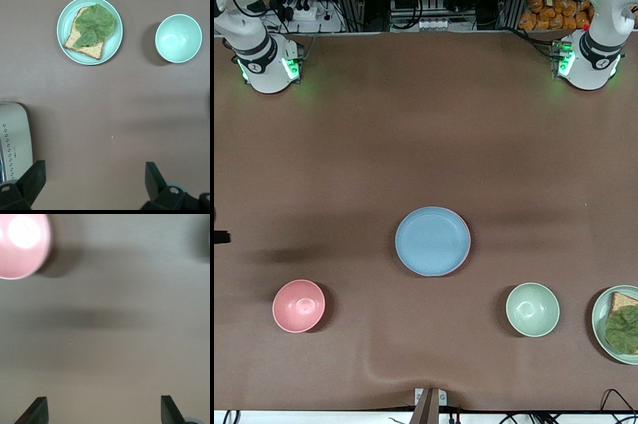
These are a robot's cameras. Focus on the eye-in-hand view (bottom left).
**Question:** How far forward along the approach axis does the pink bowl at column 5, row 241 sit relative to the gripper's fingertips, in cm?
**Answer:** About 17.9 centimeters.

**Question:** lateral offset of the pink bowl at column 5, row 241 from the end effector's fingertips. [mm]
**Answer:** Left: 176 millimeters.

